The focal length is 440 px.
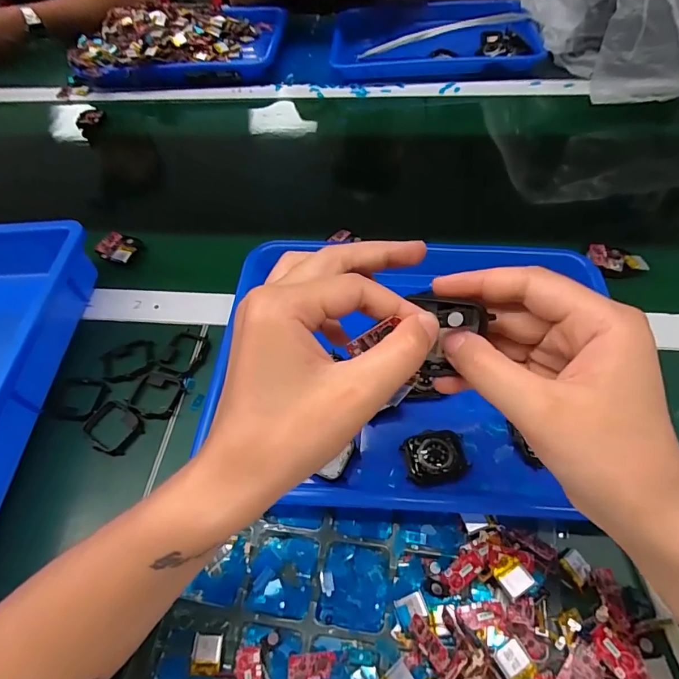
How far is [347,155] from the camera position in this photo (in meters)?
1.045

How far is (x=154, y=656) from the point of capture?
283 millimetres

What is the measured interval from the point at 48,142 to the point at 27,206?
0.167 m

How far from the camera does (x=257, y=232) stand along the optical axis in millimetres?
1830

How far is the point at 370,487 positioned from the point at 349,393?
17.4cm

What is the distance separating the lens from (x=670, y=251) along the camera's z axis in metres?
1.629

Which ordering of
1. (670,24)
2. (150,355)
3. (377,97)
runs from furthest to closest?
(377,97) > (670,24) > (150,355)

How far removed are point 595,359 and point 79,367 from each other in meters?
0.420

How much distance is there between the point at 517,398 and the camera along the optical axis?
0.560 ft

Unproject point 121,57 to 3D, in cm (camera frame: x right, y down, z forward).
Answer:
(-34.6, -44.8, 70.8)

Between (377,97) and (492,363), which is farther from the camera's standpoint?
(377,97)

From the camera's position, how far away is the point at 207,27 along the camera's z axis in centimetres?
75.1

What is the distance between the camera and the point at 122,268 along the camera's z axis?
497 millimetres

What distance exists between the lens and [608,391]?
16.3 cm

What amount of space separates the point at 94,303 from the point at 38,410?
0.391 feet

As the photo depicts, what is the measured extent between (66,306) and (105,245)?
0.113m

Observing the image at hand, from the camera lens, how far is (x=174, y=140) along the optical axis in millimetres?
1469

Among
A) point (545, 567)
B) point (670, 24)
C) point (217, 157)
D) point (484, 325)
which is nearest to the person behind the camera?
point (484, 325)

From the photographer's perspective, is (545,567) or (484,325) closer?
(484,325)

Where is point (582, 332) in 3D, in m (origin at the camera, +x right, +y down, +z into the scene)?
(0.098, -0.003, 0.173)

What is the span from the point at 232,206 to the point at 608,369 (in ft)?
5.832

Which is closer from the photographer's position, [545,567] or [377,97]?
[545,567]

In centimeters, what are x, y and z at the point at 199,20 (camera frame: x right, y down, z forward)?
(-23.7, -54.3, 75.4)
